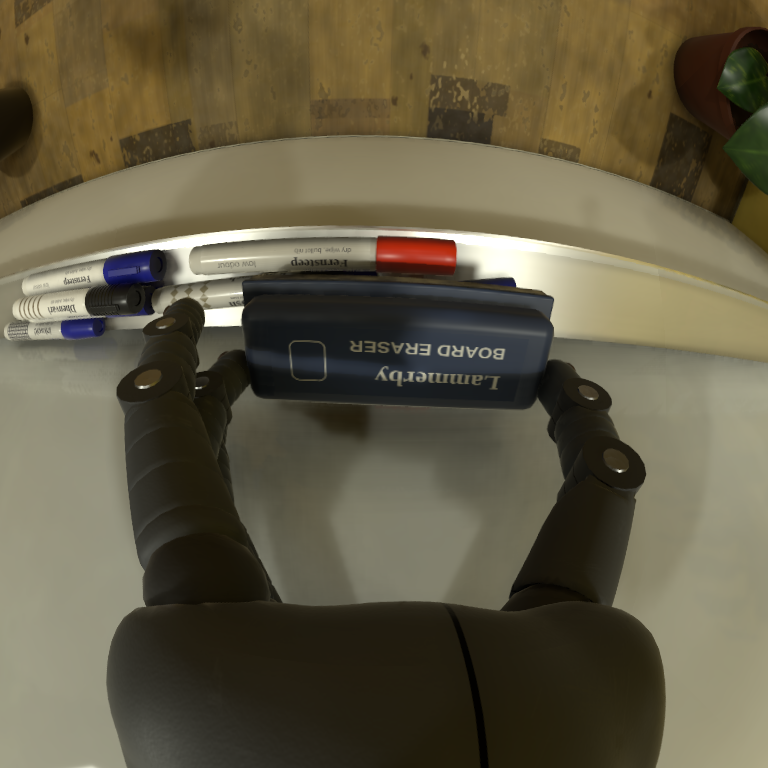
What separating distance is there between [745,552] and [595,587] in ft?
0.57

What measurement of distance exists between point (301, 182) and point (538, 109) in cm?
65.3

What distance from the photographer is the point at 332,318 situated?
0.12 m

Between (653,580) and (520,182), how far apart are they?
1.909ft

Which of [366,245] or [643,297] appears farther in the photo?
[643,297]

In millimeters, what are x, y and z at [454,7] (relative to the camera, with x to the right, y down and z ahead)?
(155, -827, 466)

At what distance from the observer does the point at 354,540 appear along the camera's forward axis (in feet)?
0.42

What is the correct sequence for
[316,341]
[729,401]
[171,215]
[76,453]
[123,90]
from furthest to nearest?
[123,90]
[171,215]
[729,401]
[76,453]
[316,341]

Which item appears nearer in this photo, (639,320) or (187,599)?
(187,599)

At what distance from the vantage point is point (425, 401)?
132 millimetres

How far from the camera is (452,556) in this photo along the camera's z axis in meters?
0.13

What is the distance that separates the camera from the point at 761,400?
183 millimetres

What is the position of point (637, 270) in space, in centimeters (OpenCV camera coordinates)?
(15.3, -6.9, 17.2)

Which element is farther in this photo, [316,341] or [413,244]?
[413,244]

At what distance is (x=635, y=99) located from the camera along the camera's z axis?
55.5cm

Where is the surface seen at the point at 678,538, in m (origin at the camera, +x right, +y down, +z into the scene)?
(0.143, 0.075, 0.122)

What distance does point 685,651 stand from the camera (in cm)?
8.5

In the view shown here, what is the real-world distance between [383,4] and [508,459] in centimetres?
91.9

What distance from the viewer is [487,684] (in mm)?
24

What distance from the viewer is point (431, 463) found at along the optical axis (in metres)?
0.15

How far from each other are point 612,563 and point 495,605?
7.0 cm

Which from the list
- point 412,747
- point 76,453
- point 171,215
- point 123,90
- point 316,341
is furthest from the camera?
point 123,90

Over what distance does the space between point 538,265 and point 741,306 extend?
0.647 ft
